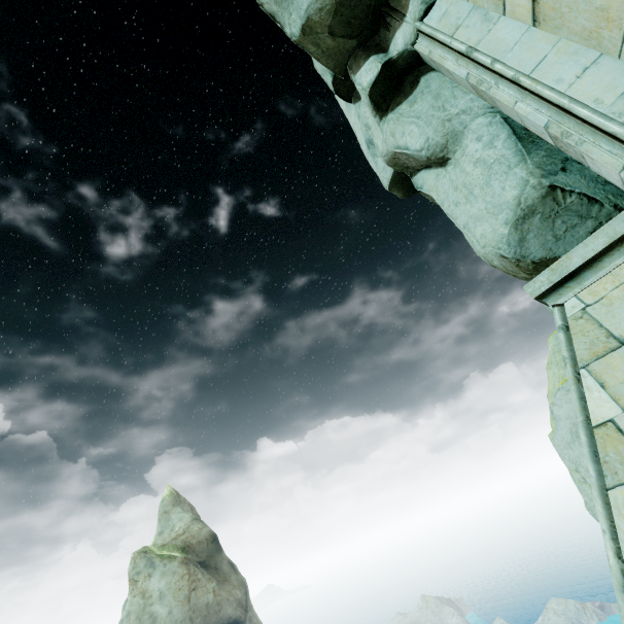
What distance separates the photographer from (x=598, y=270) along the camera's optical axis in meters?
2.80

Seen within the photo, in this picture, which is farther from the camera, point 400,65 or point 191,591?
point 191,591

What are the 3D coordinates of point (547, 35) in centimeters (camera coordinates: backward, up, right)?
(-337, 286, 244)

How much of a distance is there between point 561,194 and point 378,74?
3.63m

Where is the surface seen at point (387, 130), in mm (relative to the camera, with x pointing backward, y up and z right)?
(-6237, 3459, 1455)

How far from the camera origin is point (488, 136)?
15.6 feet

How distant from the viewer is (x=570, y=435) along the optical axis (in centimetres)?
927

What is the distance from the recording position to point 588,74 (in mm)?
3028

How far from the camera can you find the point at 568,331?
2890 millimetres

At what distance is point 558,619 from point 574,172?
7671 centimetres

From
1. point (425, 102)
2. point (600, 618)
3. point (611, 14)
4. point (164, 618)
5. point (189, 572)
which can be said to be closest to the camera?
point (611, 14)

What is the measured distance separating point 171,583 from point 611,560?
43.1 m

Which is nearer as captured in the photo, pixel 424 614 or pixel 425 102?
pixel 425 102

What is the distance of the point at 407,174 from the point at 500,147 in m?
2.57

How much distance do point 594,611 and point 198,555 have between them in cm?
6082

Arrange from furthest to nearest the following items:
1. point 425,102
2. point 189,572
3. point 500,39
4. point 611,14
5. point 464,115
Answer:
point 189,572 > point 425,102 > point 464,115 > point 500,39 > point 611,14

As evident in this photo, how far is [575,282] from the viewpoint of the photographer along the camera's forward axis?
2913 mm

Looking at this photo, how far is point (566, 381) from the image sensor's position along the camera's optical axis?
30.2ft

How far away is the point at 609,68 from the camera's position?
9.55ft

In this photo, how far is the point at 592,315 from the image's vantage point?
2.78 m

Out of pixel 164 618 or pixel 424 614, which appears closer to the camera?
pixel 164 618

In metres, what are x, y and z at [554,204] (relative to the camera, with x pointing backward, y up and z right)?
(-4.31, 1.43, 3.22)

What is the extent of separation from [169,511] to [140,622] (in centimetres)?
1047
